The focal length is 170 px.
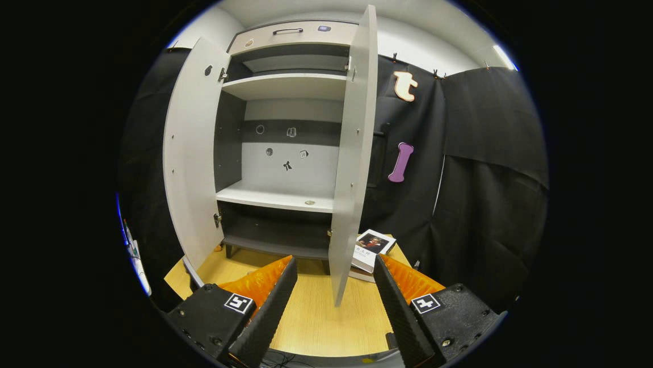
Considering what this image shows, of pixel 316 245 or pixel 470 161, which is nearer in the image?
pixel 316 245

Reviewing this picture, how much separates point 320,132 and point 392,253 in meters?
0.756

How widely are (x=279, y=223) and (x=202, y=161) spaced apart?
1.509 ft

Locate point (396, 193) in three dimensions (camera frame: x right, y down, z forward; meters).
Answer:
(0.477, 0.070, 1.112)

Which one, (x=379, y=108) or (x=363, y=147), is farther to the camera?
(x=379, y=108)

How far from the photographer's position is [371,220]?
1.149m

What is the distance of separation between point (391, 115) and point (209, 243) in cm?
124.5

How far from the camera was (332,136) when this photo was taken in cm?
70.0

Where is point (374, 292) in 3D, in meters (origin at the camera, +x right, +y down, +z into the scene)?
(0.178, 0.449, 0.493)

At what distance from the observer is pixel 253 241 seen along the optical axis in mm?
572

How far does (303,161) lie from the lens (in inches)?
28.57

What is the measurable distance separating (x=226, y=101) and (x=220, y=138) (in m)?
0.173

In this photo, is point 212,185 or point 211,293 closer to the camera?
point 211,293

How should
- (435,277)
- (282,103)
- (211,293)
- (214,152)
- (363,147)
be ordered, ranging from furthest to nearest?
(435,277) → (282,103) → (214,152) → (363,147) → (211,293)

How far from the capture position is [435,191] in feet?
3.627

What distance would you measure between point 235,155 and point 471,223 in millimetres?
1408

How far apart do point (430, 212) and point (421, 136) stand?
66.7 centimetres

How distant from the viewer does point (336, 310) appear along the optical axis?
39.8cm

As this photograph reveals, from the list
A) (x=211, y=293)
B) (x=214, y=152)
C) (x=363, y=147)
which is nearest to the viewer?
(x=211, y=293)

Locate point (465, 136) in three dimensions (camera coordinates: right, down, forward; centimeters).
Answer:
(95.1, -41.3, 82.2)

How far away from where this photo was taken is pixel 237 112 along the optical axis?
1.955 ft

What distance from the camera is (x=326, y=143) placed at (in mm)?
709

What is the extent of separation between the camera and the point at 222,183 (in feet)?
1.949
